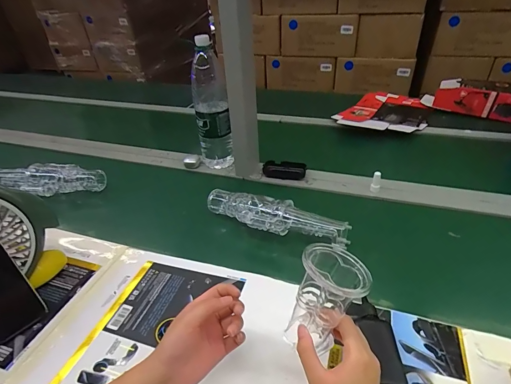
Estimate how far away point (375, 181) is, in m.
0.739
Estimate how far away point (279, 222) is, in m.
0.608
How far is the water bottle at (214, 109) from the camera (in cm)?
81.4
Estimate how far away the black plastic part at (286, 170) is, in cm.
83.6
